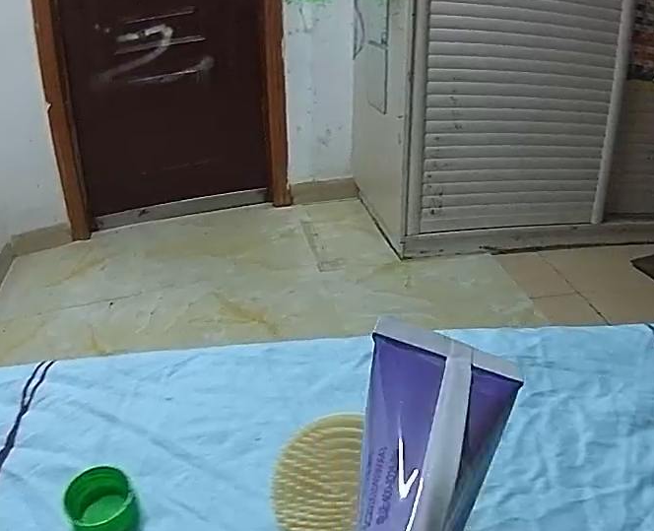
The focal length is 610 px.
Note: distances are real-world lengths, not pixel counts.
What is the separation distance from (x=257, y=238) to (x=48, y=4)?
1.231 m

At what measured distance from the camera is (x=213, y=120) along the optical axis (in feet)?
7.675

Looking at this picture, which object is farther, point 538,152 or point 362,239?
point 362,239

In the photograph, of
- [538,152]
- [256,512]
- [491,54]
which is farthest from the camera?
[538,152]

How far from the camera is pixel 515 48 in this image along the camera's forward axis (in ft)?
5.751

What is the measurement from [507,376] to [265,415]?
0.194 m

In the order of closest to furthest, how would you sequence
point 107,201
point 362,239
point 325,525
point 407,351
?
point 407,351
point 325,525
point 362,239
point 107,201

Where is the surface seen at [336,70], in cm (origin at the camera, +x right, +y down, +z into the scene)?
(2.1, -77.4, 230.4)

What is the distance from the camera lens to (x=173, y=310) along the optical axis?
1.827 metres

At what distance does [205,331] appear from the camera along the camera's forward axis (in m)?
1.717

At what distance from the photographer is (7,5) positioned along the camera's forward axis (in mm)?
1886

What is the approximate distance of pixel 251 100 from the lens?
2.332 m

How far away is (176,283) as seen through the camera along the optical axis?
1981 millimetres

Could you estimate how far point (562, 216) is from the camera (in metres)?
2.074

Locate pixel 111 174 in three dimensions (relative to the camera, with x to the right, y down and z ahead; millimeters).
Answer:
(-870, -401, 2353)

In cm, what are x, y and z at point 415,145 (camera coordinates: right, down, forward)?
(26.3, -38.0, 184.9)

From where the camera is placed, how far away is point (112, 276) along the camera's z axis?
6.771ft

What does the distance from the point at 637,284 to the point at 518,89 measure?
2.546ft

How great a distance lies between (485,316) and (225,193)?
1251 mm

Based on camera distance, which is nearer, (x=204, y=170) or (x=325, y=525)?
(x=325, y=525)

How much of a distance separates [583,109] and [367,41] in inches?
30.01

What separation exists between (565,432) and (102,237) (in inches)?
92.21

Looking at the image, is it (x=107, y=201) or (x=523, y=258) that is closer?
(x=523, y=258)
